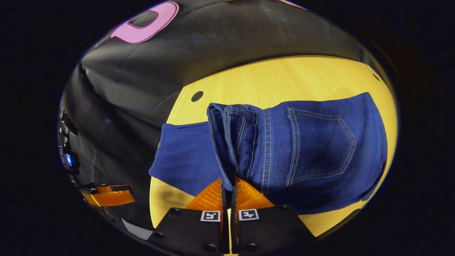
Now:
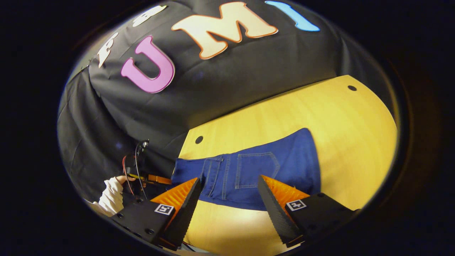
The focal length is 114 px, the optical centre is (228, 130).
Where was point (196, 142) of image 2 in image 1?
[192, 99]
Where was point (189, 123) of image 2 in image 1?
[185, 78]
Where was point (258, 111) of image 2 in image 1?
[287, 64]
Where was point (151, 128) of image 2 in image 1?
[135, 90]
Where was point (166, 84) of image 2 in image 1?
[161, 27]
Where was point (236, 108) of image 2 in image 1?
[254, 59]
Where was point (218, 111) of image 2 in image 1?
[229, 59]
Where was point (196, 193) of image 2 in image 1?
on the gripper
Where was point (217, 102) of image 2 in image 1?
[231, 47]
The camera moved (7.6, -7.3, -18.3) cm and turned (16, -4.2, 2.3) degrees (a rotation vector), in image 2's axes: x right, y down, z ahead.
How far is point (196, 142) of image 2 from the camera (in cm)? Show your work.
Same point in image 1: (192, 99)
Lens distortion: too large to triangulate
Estimated depth ≈ 61.8 cm
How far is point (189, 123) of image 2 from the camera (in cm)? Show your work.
Same point in image 1: (185, 78)
Lens distortion: too large to triangulate
Estimated depth ≈ 66.4 cm
